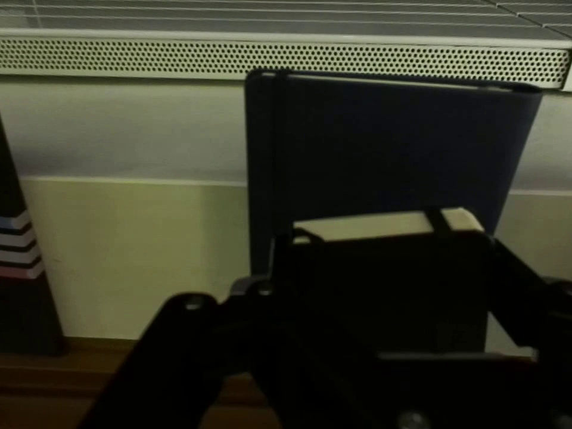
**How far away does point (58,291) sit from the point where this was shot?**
31.9 cm from the camera.

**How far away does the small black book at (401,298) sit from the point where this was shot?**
15.3 cm from the camera.

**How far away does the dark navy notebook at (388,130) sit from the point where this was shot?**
21.5 cm from the camera.

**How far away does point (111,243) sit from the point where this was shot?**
29.2 cm from the camera.

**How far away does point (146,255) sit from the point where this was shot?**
29.5 cm from the camera.

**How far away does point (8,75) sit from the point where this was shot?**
44.1 cm from the camera.

